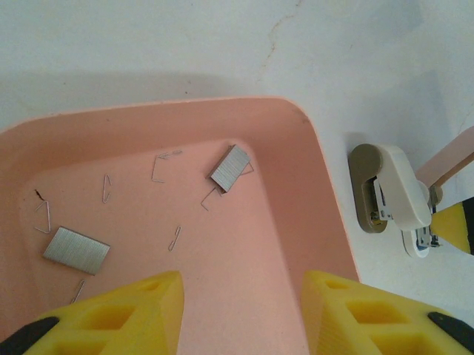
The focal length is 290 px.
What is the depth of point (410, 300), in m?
0.07
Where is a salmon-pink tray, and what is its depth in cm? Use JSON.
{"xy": [329, 222], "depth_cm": 14.6}
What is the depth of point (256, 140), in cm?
16.2
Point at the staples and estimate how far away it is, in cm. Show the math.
Pixel: (229, 168)
Endpoints: (221, 160), (239, 175)
Span in pixels = √((239 − 221)² + (175 − 160)²) = 23 px
Actual span ≈ 1.3 cm
Depth = focal length × actual span ÷ span in pixels = 290 × 1.3 ÷ 23 = 16.4 cm
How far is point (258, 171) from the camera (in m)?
0.17
